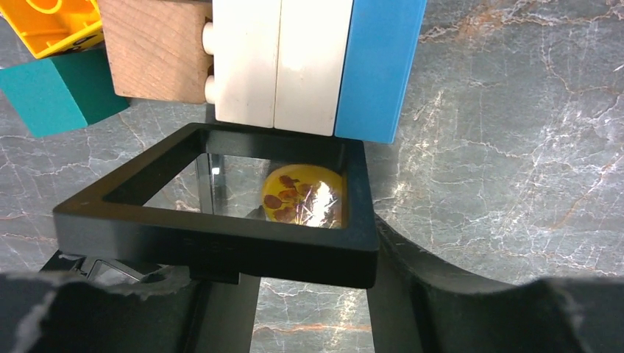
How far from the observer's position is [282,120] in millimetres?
101

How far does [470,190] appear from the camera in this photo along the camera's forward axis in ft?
0.466

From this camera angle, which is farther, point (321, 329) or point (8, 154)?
point (321, 329)

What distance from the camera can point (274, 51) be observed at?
0.299 feet

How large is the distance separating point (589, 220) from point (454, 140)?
0.254 ft

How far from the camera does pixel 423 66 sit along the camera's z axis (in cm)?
12.0

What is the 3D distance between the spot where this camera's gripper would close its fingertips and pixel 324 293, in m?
0.056

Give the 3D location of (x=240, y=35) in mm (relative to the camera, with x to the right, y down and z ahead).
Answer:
(-22, -40, 90)

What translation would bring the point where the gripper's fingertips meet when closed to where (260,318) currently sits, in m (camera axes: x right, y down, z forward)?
(-0.033, 0.067, 0.045)

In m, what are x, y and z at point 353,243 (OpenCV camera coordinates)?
(0.008, 0.014, 0.069)

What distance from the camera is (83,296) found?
0.036 metres

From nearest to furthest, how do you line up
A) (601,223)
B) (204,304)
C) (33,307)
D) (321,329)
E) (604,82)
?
(33,307), (204,304), (604,82), (601,223), (321,329)

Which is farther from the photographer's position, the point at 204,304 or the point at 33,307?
the point at 204,304

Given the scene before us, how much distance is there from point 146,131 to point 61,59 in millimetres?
40

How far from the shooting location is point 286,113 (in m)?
0.100

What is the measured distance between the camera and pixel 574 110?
0.122 metres

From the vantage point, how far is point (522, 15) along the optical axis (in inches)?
4.30

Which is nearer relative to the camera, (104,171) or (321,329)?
(104,171)

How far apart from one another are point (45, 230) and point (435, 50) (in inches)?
8.51

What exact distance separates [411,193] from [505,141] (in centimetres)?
4.3

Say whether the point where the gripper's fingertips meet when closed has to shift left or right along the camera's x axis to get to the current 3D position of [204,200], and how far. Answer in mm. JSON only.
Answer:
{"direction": "left", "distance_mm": 53}

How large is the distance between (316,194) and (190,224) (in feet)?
0.227

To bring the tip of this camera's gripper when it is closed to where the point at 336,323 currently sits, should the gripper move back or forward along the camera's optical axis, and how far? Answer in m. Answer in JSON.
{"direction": "forward", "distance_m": 0.041}

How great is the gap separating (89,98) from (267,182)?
0.074 metres

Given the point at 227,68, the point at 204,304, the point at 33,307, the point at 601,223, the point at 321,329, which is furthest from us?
the point at 321,329

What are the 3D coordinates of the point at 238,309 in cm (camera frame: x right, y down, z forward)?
(-2.3, 3.8, 9.2)

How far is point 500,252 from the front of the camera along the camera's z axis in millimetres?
157
